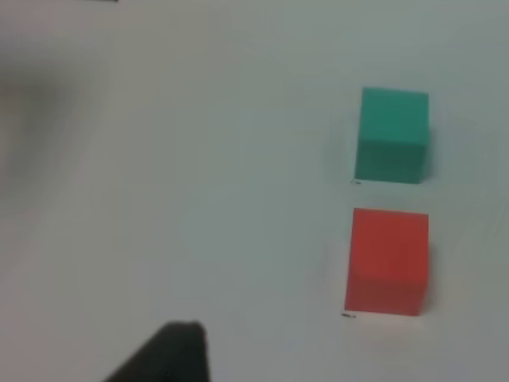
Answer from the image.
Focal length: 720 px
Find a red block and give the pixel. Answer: (390, 261)
